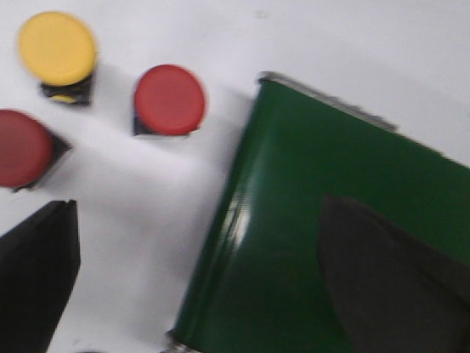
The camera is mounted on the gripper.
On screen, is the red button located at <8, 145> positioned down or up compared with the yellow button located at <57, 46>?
Down.

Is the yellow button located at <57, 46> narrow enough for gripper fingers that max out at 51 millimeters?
Yes.

